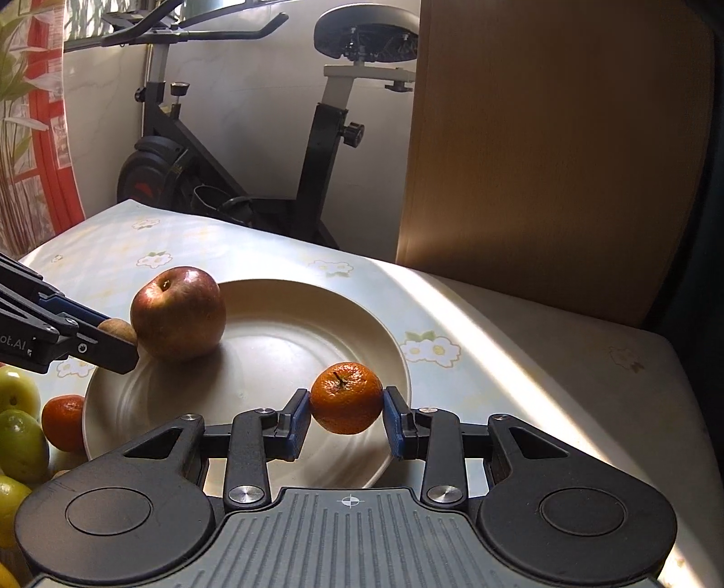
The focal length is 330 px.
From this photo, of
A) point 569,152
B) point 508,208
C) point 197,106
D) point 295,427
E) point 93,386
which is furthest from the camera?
point 197,106

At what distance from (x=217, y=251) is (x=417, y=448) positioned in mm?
330

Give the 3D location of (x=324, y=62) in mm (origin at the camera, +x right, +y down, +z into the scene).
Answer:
(-69, -748, 778)

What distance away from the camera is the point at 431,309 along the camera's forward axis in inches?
11.17

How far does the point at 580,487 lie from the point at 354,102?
1.012m

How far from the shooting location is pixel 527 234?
302mm

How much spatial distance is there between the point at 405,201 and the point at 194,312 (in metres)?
0.250

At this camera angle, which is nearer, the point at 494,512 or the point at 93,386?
the point at 494,512

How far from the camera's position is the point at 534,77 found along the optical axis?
211 millimetres

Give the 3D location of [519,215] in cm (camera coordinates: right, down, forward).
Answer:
(17.0, -10.3, 29.5)

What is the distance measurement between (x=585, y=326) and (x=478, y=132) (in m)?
0.217

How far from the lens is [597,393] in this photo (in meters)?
0.206

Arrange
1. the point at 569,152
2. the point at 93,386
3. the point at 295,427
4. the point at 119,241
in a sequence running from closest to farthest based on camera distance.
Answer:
the point at 295,427, the point at 93,386, the point at 569,152, the point at 119,241

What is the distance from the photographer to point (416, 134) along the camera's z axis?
0.295 metres

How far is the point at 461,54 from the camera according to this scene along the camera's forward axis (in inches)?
8.88

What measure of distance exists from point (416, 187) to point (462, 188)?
4.9cm

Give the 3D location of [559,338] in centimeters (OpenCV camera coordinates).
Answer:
(18.9, 1.8, 26.0)

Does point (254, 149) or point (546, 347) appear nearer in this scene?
point (546, 347)

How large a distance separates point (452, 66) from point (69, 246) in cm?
55.2

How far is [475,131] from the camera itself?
267 mm

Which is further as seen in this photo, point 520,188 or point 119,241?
point 119,241

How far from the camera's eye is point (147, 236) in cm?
38.8

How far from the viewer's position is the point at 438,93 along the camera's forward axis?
0.851 feet
